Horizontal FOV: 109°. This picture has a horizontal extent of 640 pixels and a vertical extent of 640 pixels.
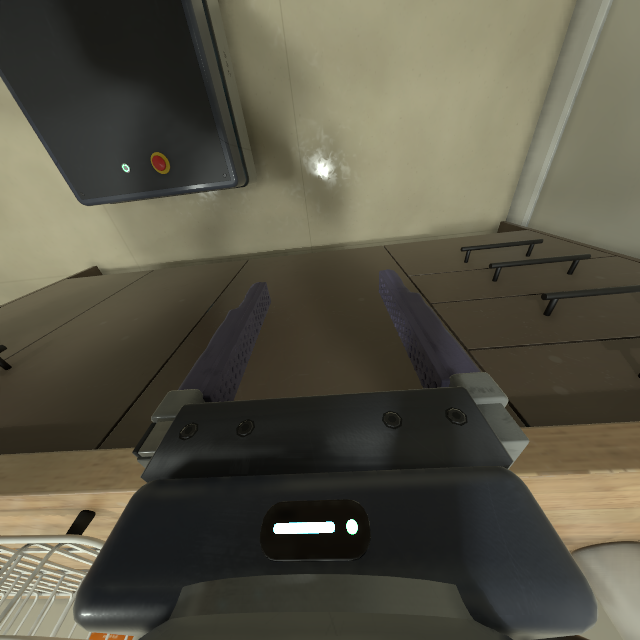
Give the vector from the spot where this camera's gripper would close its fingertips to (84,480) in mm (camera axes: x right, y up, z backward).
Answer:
(-220, -173, -42)

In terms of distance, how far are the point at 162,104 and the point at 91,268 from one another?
2.779 ft

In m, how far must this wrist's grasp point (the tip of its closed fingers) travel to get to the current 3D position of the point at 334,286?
0.42

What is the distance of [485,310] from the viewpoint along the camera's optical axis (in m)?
0.43

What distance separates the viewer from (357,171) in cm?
82.5

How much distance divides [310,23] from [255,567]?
1.06 meters

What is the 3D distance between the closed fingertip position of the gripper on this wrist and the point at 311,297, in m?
0.38

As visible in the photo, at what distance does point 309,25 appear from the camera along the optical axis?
2.084ft

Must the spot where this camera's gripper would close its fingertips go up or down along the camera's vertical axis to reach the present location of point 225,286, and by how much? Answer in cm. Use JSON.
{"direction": "up", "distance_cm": 7.3}

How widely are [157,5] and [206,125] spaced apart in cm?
19.1

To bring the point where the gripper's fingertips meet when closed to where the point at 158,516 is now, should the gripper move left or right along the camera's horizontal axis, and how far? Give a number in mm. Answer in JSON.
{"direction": "left", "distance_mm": 33}

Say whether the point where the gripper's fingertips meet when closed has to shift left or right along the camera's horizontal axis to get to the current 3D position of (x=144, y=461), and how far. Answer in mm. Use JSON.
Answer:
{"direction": "left", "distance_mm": 53}

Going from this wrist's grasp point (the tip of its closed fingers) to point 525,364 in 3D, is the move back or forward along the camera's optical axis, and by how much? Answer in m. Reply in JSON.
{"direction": "forward", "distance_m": 0.146}

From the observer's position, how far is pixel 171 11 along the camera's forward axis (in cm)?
45.9

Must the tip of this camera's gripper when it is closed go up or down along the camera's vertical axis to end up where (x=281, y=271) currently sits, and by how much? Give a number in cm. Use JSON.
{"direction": "up", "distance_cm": 12.9}

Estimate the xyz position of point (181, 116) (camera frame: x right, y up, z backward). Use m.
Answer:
(-0.337, 0.494, -0.549)

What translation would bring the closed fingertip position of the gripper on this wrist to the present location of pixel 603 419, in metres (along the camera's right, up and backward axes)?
(0.301, -0.131, -0.075)

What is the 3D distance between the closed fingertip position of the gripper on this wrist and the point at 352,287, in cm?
41.1

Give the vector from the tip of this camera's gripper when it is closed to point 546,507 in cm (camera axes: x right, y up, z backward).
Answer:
(20.8, -19.8, -4.3)

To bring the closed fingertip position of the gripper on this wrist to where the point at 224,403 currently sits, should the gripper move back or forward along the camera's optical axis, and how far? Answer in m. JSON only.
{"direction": "back", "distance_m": 0.101}
